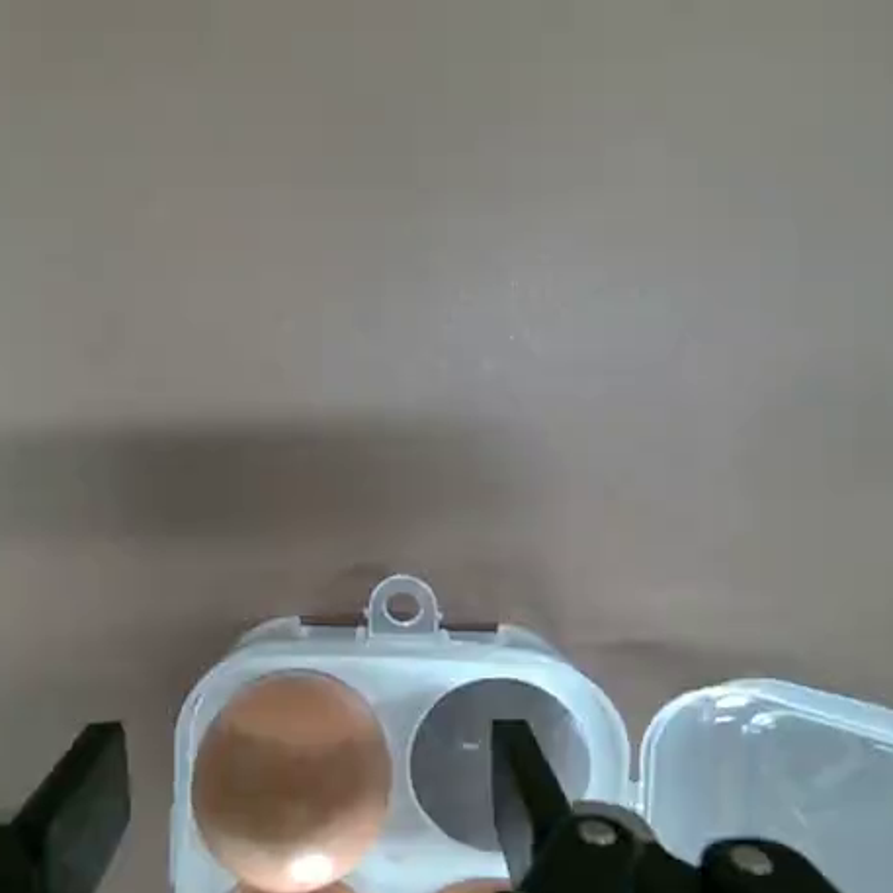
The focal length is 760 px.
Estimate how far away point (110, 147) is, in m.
0.195
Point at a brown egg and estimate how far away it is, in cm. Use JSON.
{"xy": [297, 755], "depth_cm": 15.6}
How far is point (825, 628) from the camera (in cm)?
19.8
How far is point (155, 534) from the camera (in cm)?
20.1
